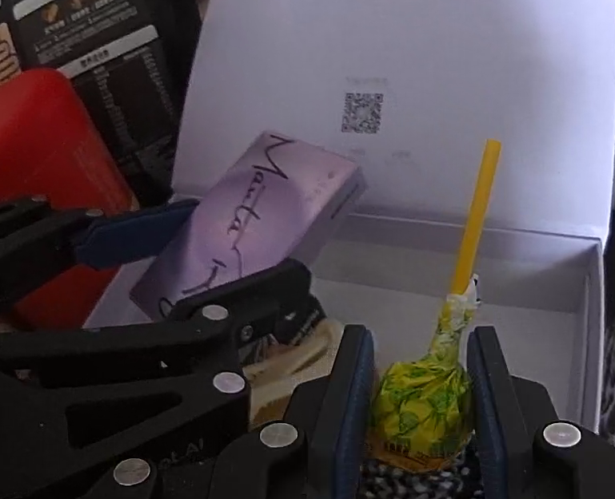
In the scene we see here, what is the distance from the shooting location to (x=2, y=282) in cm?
13.8

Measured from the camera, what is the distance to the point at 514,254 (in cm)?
19.8

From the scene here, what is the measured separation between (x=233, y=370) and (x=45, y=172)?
0.482 feet

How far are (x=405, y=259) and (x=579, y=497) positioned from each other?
7.01 inches

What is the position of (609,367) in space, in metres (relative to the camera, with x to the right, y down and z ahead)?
(0.135, 0.058, 0.191)

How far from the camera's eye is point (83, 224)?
0.165 metres

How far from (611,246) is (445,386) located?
0.191 m

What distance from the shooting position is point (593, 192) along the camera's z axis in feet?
0.563

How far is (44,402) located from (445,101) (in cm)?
18.5

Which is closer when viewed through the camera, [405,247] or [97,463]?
[97,463]

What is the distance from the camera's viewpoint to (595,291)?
0.548 feet

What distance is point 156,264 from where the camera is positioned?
18.3 cm

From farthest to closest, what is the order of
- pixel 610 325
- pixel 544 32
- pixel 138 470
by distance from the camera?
pixel 610 325 → pixel 544 32 → pixel 138 470

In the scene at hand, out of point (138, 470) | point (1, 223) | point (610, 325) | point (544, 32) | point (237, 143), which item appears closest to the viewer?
point (138, 470)

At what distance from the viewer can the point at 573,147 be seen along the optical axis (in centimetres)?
17.4

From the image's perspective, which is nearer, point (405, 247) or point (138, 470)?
point (138, 470)

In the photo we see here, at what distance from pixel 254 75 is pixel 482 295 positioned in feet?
0.530

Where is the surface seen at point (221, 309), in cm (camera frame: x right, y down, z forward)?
(-2.3, 1.6, 13.2)

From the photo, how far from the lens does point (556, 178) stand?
179 millimetres

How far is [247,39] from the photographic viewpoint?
24.9cm

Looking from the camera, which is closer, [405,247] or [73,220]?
[73,220]

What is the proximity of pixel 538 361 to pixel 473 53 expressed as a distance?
0.143 meters

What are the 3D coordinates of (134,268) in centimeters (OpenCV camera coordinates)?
(-9.2, 1.1, 25.1)
